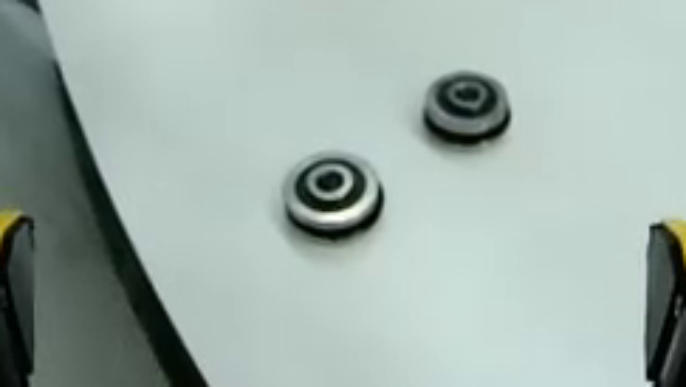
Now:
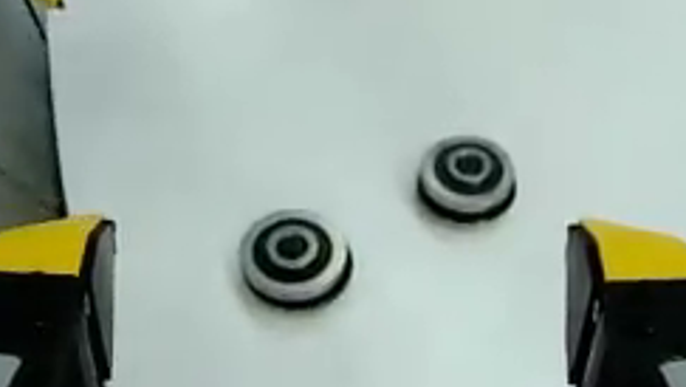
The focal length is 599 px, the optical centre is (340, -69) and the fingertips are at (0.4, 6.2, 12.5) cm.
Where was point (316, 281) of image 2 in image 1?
[354, 210]
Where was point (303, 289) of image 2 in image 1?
[344, 218]
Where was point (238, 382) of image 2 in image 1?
[295, 315]
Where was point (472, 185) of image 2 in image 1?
[472, 110]
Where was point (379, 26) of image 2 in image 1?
out of view
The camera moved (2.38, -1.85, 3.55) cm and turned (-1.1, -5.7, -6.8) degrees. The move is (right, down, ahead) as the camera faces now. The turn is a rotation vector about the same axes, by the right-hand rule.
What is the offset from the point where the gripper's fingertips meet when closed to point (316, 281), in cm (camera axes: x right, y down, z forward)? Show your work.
Match in image 1: (354, 210)
Lens distortion: too large to triangulate
Estimated depth: about 19.5 cm
Right of the camera: about -0.9 cm
Down from the camera: about 12.9 cm
From the fingertips = (right, down, depth) - fingertips = (-0.9, 12.9, 19.5) - (0.4, 6.2, 12.5) = (-1.3, 6.7, 7.0) cm
Between the fingers? no
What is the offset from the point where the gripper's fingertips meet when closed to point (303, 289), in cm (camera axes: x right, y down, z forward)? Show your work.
Match in image 1: (344, 218)
Lens distortion: too large to triangulate
Estimated depth: about 19.2 cm
Right of the camera: about -1.4 cm
Down from the camera: about 13.1 cm
From the fingertips = (right, down, depth) - fingertips = (-1.4, 13.1, 19.2) - (0.4, 6.2, 12.5) = (-1.8, 6.9, 6.7) cm
Between the fingers? no
